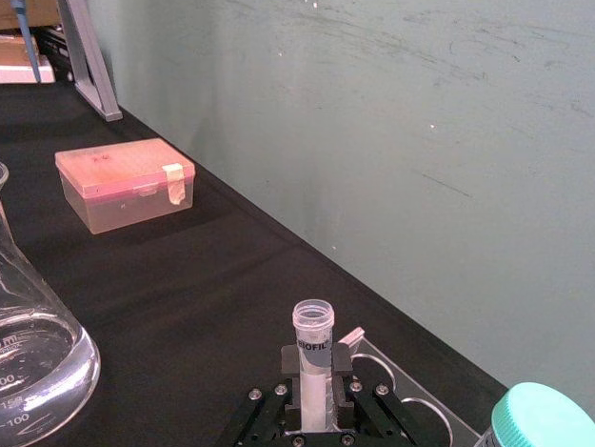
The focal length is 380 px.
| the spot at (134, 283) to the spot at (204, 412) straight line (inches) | 5.3 |
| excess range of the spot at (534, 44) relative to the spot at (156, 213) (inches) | 3.7 |
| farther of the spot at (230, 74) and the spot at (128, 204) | spot at (230, 74) |
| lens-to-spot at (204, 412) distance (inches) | 9.7 |
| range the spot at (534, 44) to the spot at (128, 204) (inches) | 21.5 |
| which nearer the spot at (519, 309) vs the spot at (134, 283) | spot at (134, 283) |
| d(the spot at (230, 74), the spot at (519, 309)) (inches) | 32.2 |
